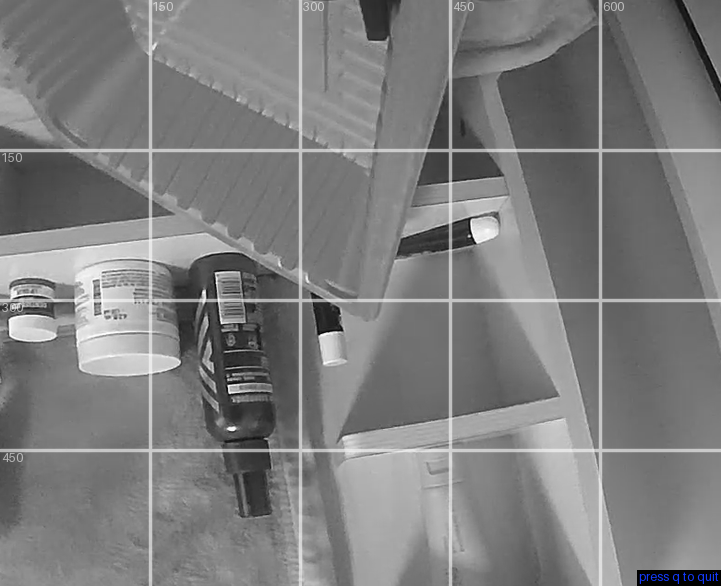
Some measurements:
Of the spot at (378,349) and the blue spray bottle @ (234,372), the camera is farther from the spot at (378,349).
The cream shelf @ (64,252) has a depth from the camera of 36.9 centimetres.
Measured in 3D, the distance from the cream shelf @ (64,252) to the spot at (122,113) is 8.7 centimetres.
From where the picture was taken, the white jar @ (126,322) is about 37.9 centimetres away.
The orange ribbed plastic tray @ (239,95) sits 35.1 centimetres from the camera.
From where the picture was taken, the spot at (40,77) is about 30.3 centimetres away.
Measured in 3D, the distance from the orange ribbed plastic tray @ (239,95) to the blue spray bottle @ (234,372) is 15.3 centimetres.
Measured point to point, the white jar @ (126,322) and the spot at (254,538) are 15.2 centimetres apart.
